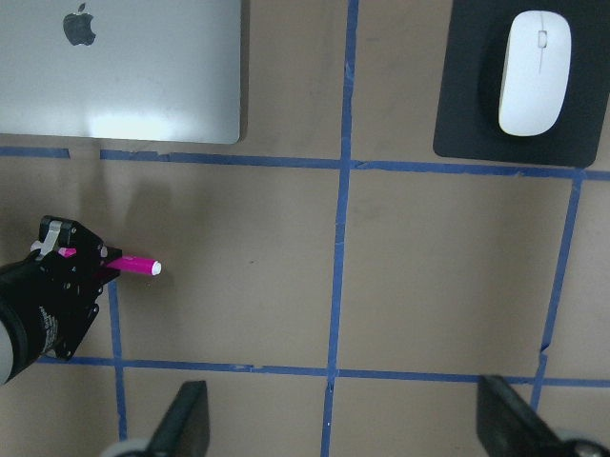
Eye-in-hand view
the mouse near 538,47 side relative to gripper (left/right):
Right
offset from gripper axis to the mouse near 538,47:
197 millimetres right / 200 millimetres up
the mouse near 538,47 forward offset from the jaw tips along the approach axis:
255 millimetres
